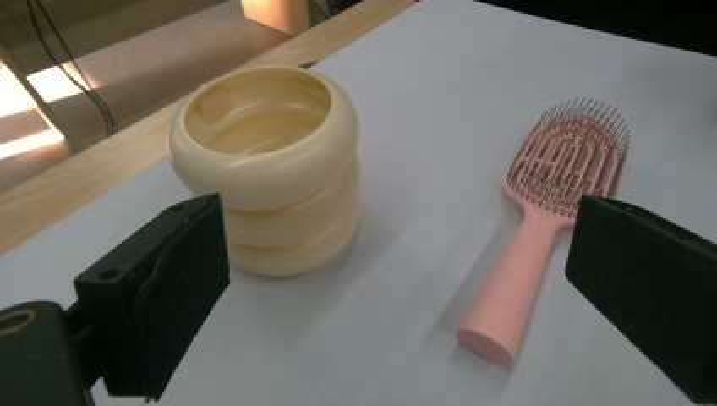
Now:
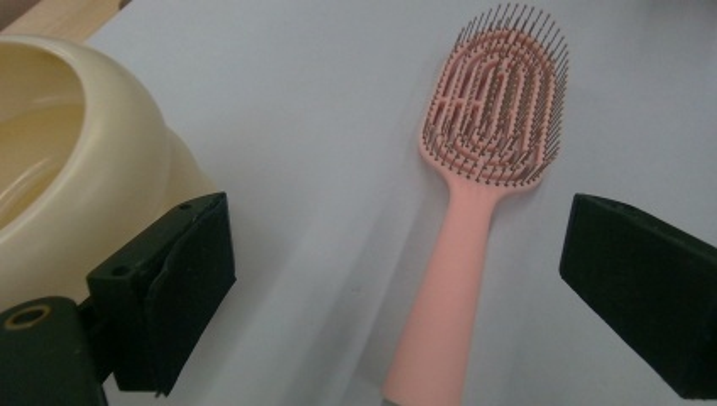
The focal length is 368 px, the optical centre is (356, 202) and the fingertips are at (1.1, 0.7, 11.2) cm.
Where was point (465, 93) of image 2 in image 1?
[543, 156]
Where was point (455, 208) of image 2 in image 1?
[526, 225]
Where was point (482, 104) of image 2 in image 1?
[556, 164]
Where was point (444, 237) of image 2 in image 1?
[517, 240]
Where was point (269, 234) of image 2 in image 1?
[383, 225]
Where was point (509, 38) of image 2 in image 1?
[582, 122]
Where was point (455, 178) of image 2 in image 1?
[529, 205]
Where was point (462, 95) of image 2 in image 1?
[540, 157]
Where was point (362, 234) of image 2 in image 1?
[452, 237]
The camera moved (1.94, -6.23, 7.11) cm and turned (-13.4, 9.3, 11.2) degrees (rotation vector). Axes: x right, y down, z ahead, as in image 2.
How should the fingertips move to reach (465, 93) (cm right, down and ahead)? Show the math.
In image 1: (543, 156)
Lens distortion: small
With the camera's turn undone = (543, 156) rotated by (13.4, -9.3, -11.2) degrees = (462, 40)
Shift in y = 40 - 93 = -53 px
Pixels from centre = 40 - 202 = -162 px
Depth = (focal length · move down - pixels from centre · move ahead) / shift = (368 · (-6.23) - (-162) · 7.11) / (-53) = (-2292.64 - (-1151.82)) / (-53) = -1140.82 / (-53) = 21.5 cm
Right of the camera = (x - centre x) · depth / focal length = (465 - 356) · 21.5 / 368 = 6.4 cm
Down from the camera = (y - centre y) · depth / focal length = (93 - 202) · 21.5 / 368 = -6.4 cm
From the fingertips = (right, down, depth) - fingertips = (6.4, -6.4, 21.5) - (1.1, 0.7, 11.2) = (5.3, -7.1, 10.3) cm
Would the fingertips close on that exact spot? no
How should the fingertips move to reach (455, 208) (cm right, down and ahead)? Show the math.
In image 1: (526, 225)
Lens distortion: small
With the camera's turn undone = (526, 225) rotated by (13.4, -9.3, -11.2) degrees = (454, 113)
Shift in y = 113 - 208 = -95 px
Pixels from centre = 113 - 202 = -89 px
Depth = (focal length · move down - pixels from centre · move ahead) / shift = (368 · (-6.23) - (-89) · 7.11) / (-95) = (-2292.64 - (-632.79)) / (-95) = -1659.85 / (-95) = 17.5 cm
Right of the camera = (x - centre x) · depth / focal length = (455 - 356) · 17.5 / 368 = 4.7 cm
Down from the camera = (y - centre y) · depth / focal length = (208 - 202) · 17.5 / 368 = 0.3 cm
From the fingertips = (right, down, depth) - fingertips = (4.7, 0.3, 17.5) - (1.1, 0.7, 11.2) = (3.6, -0.4, 6.3) cm
Would the fingertips close on that exact spot? no
